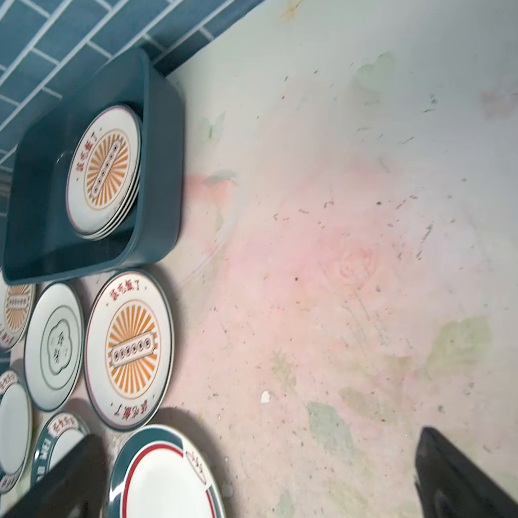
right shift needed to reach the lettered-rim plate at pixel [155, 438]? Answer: No
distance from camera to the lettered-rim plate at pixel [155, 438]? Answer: 385 millimetres
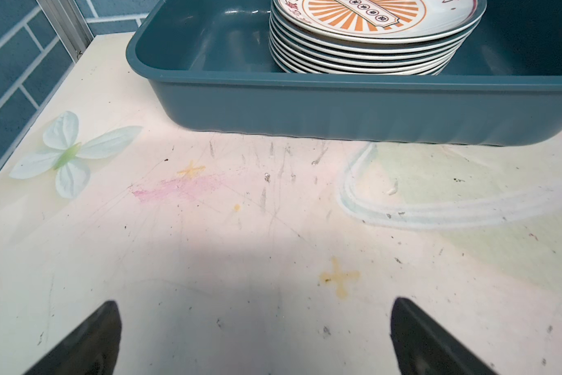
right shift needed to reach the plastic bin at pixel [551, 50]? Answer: Yes
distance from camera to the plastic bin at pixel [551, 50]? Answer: 233 millimetres
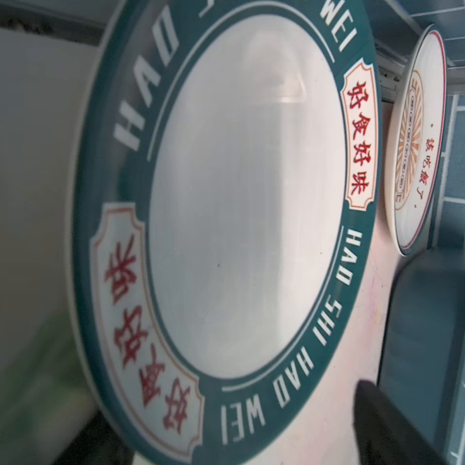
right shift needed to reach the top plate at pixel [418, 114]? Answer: Yes
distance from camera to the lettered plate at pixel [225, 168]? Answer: 110 millimetres
